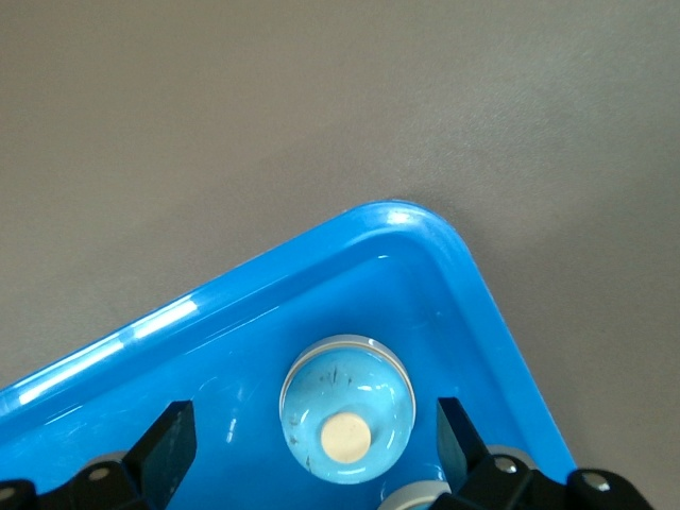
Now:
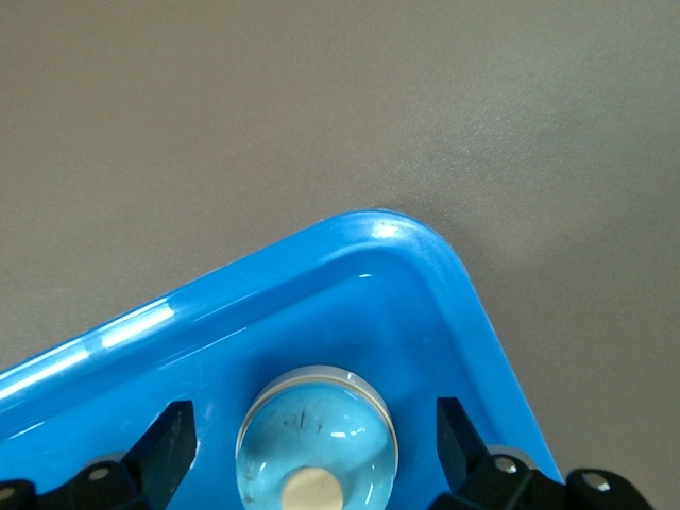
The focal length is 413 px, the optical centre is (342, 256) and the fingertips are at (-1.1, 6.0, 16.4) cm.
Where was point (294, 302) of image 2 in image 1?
[322, 281]
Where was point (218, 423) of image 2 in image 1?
[262, 384]
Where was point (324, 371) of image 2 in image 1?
[350, 338]
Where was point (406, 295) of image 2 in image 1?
[419, 274]
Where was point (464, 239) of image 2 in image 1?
[468, 223]
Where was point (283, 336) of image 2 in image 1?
[313, 310]
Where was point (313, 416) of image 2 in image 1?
[344, 373]
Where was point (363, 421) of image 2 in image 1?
[386, 378]
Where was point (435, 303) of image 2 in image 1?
[443, 279]
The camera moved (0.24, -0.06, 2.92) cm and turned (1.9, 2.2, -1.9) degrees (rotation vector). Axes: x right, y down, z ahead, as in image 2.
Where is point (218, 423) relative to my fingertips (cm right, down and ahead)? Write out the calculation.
Match in image 1: (262, 384)
Lens distortion: small
Corrected for the turn = (262, 384) rotated by (-1.9, -2.2, 1.9) degrees = (240, 397)
Disparity in y = 397 - 423 = -26 px
Pixels from centre = 397 - 256 = 141 px
Depth = (focal length · move down - pixels from centre · move ahead) / disparity = (413 · (-0.06) - 141 · 2.92) / (-26) = (-24.78 - 411.72) / (-26) = -436.5 / (-26) = 16.8 cm
Right of the camera = (x - centre x) · depth / focal length = (218 - 342) · 16.8 / 413 = -5.0 cm
Down from the camera = (y - centre y) · depth / focal length = (423 - 256) · 16.8 / 413 = 6.8 cm
From the fingertips = (right, down, depth) - fingertips = (-5.0, 6.8, 16.8) - (-1.1, 6.0, 16.4) = (-3.9, 0.8, 0.4) cm
Is that point where the fingertips would close? maybe
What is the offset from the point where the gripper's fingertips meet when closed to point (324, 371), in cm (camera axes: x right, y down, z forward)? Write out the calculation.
Match in image 1: (350, 338)
Lens distortion: small
Corrected for the turn = (350, 338) rotated by (-1.9, -2.2, 1.9) degrees = (331, 352)
Disparity in y = 352 - 371 = -19 px
Pixels from centre = 352 - 256 = 96 px
Depth = (focal length · move down - pixels from centre · move ahead) / disparity = (413 · (-0.06) - 96 · 2.92) / (-19) = (-24.78 - 280.32) / (-19) = -305.1 / (-19) = 16.1 cm
Right of the camera = (x - centre x) · depth / focal length = (324 - 342) · 16.1 / 413 = -0.7 cm
Down from the camera = (y - centre y) · depth / focal length = (371 - 256) · 16.1 / 413 = 4.5 cm
From the fingertips = (right, down, depth) - fingertips = (-0.7, 4.5, 16.1) - (-1.1, 6.0, 16.4) = (0.4, -1.5, -0.3) cm
Is that point where the fingertips would close? maybe
